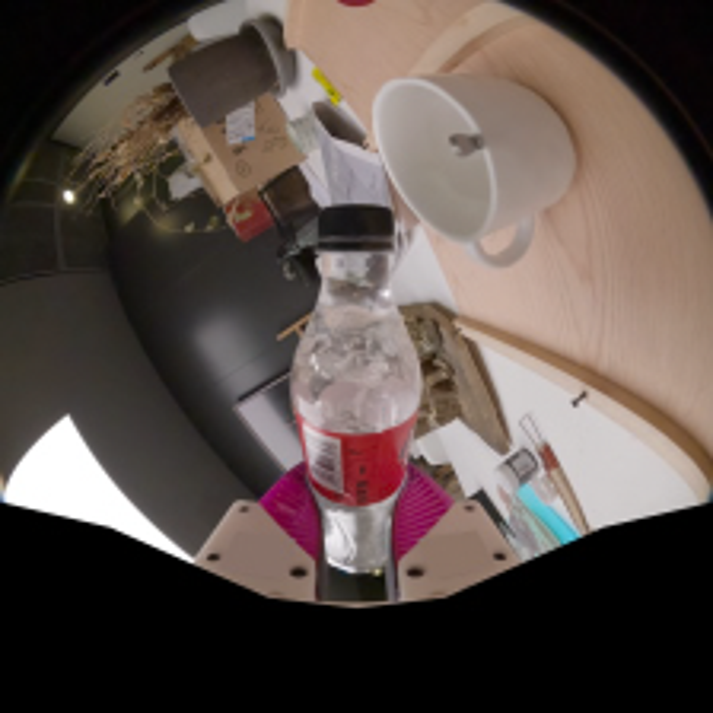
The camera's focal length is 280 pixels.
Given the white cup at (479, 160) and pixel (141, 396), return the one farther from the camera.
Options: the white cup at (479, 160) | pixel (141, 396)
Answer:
pixel (141, 396)
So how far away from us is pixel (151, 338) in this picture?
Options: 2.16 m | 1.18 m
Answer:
2.16 m
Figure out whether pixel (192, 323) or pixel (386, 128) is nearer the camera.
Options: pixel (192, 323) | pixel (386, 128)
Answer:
pixel (386, 128)
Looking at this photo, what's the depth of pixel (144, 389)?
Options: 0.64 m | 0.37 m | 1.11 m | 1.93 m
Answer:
1.93 m
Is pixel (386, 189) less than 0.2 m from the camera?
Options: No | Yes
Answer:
No
